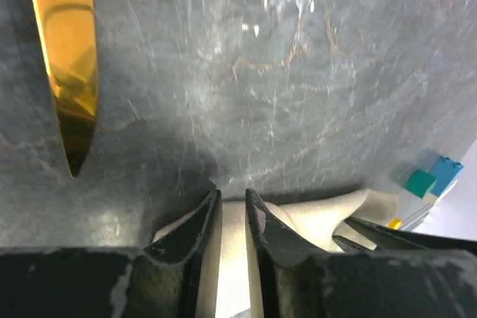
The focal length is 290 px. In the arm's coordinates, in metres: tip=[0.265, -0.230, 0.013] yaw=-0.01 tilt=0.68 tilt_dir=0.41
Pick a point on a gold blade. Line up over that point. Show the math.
Gold blade: pixel (64, 16)
Where the gripper would land: (224, 189)
Gap right in the picture ≈ -0.051 m
Gap up in the picture ≈ 0.089 m
Picture right, in the arm's axes = (cos(yaw), sin(yaw)) = (cos(-0.01), sin(-0.01)) = (1.000, -0.010)
Picture up, in the arm's axes = (-sin(yaw), cos(yaw)) = (0.010, 1.000)
Move = gap right × picture right + gap up × picture up = -0.051 × (1.000, -0.010) + 0.089 × (0.010, 1.000) = (-0.050, 0.090) m
Target = tip + move = (0.265, -0.230) + (-0.050, 0.090) = (0.215, -0.140) m
Length of the move = √((-0.050)² + 0.090²) = 0.103 m
Lined up before moving (within 0.02 m)? 0.103 ≥ 0.02, so no
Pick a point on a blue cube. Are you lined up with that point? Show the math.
Blue cube: pixel (446, 170)
Where the gripper would land: (224, 189)
Gap right in the picture ≈ 0.404 m
Gap up in the picture ≈ -0.169 m (measured in the arm's xy plane; from this camera angle, the point appears above the landing spot)
Picture right, in the arm's axes = (cos(yaw), sin(yaw)) = (cos(-0.01), sin(-0.01)) = (1.000, -0.010)
Picture up, in the arm's axes = (-sin(yaw), cos(yaw)) = (0.010, 1.000)
Move = gap right × picture right + gap up × picture up = 0.404 × (1.000, -0.010) + (-0.169) × (0.010, 1.000) = (0.402, -0.173) m
Target = tip + move = (0.265, -0.230) + (0.402, -0.173) = (0.667, -0.403) m
Length of the move = √(0.402² + (-0.173)²) = 0.438 m
Lined up (within 0.02 m)? 0.438 ≥ 0.02, so no
